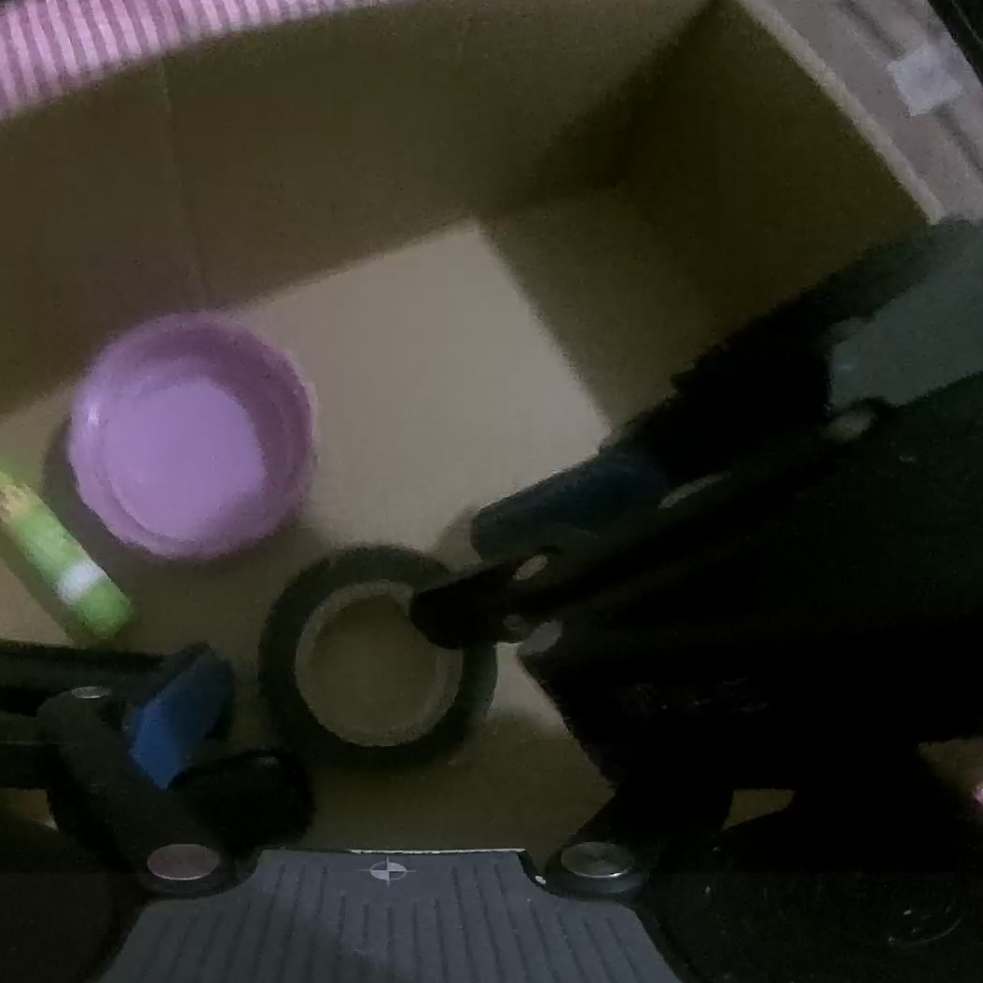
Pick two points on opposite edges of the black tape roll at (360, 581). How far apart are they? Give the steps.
Real span ~ 5.7 cm
Edges: (318, 561), (426, 759)
Span in pixels = sqrt((426 - 318)**2 + (759 - 561)**2) = 226 px
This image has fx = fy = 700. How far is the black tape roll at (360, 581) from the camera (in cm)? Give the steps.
Distance from the camera = focal length * real span / span in pixels = 700 * 5.7 / 226 = 17.7 cm
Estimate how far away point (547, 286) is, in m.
0.231
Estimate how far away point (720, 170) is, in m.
0.213
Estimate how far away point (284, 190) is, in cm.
17.7
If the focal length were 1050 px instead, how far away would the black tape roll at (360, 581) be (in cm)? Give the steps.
Distance from the camera = focal length * real span / span in pixels = 1050 * 5.7 / 226 = 26.5 cm
